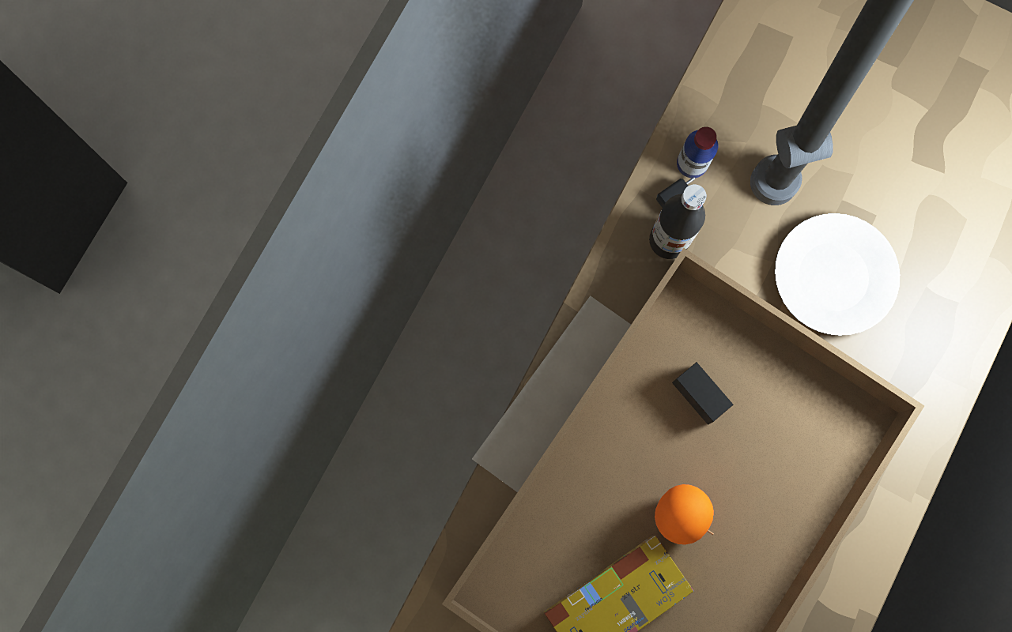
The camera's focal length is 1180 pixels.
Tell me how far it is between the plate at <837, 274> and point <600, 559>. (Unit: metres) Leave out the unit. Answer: 0.55
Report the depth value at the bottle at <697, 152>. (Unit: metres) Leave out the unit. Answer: 1.69
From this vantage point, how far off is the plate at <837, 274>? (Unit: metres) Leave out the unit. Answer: 1.75
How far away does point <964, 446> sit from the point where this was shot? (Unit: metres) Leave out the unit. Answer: 2.06
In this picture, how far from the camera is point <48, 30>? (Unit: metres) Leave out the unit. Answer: 2.57
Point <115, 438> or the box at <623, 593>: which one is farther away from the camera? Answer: point <115, 438>
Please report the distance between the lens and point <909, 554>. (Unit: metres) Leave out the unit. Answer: 2.06
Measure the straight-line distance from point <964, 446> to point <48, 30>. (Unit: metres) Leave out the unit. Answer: 2.05
